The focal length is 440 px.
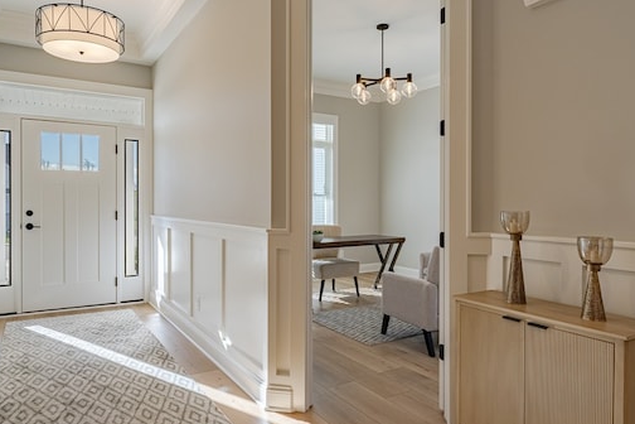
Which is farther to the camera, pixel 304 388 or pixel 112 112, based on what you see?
pixel 112 112

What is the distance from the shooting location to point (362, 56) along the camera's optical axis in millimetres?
5369

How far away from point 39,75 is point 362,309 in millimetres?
4194

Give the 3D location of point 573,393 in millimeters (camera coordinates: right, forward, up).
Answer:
(925, 1591, -652)

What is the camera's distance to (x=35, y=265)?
4603mm

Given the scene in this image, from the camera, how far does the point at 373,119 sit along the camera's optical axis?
7.25 metres

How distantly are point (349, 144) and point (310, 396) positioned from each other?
4.99m

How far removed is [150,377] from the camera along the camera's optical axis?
9.65ft

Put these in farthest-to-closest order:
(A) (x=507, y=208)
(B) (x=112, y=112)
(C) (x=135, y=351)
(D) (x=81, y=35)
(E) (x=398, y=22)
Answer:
(B) (x=112, y=112)
(E) (x=398, y=22)
(C) (x=135, y=351)
(D) (x=81, y=35)
(A) (x=507, y=208)

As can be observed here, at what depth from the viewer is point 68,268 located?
15.7 feet

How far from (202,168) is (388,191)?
4145 millimetres

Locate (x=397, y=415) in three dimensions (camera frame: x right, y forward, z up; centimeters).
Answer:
(44, 243, -112)

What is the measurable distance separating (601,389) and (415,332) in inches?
99.0

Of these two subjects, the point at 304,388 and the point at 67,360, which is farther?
the point at 67,360

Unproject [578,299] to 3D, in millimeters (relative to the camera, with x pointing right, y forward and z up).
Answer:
(1122, 1889, -375)

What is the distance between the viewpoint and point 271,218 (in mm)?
2543

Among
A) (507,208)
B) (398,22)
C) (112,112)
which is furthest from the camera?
(112,112)

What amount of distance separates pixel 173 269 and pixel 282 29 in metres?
2.73

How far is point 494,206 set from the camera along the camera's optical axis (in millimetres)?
2227

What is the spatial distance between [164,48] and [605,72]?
4114 mm

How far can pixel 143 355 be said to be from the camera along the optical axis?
3365 mm

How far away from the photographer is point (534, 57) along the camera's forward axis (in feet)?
6.72

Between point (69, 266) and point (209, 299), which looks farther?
point (69, 266)
